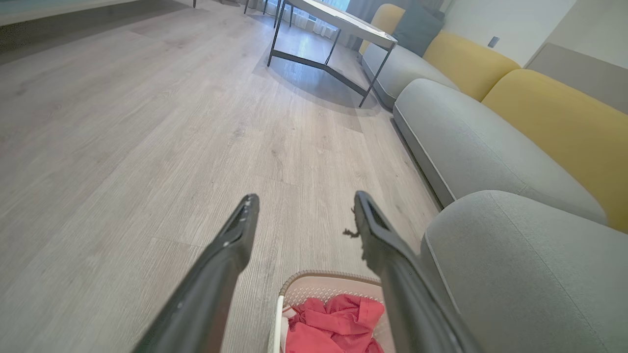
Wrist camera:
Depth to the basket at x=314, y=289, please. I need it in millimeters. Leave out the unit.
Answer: 495
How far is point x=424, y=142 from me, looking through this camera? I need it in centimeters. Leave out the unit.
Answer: 126.1
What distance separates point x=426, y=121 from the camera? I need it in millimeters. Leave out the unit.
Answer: 1310
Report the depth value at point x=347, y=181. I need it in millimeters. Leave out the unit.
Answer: 980
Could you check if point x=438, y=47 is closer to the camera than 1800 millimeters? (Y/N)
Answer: N
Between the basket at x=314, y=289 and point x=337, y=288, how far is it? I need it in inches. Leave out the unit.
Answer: 2.0
